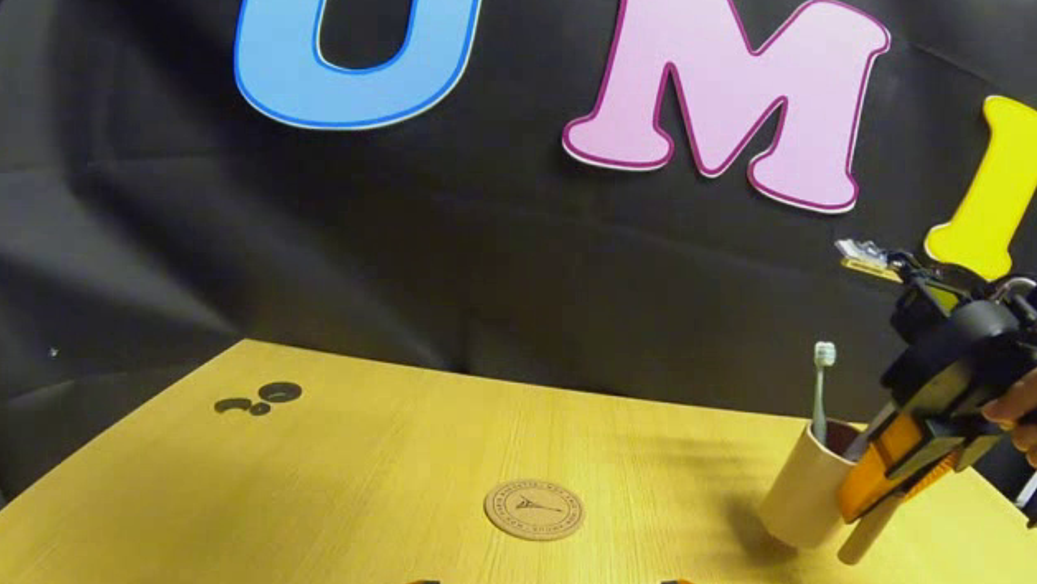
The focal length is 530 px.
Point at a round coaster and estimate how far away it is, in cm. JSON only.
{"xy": [533, 510], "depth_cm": 46.4}
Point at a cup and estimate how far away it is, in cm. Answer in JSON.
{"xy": [807, 489], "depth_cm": 37.1}
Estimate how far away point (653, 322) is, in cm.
65.3
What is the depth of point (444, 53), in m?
0.452
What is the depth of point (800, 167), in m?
0.529
